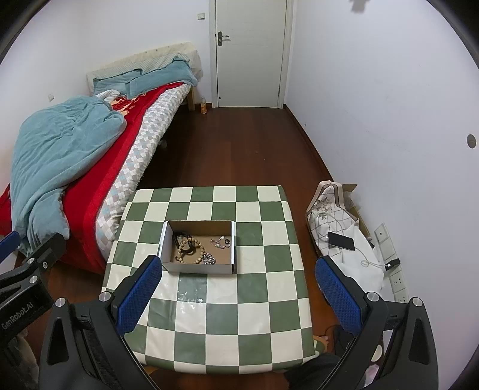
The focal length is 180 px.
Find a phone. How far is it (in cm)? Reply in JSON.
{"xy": [336, 240], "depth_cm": 75.5}
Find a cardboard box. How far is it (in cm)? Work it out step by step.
Position in the image: (203, 230)
Endpoints: (196, 220), (196, 273)
Apparent span = 273 - 220 = 53 px
Real span ~ 13.4 cm
Distance from the camera = focal length * real span / apparent span = 180 * 13.4 / 53 = 45.5 cm
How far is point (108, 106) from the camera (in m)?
0.843
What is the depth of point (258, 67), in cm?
174.4
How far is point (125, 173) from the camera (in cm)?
66.7
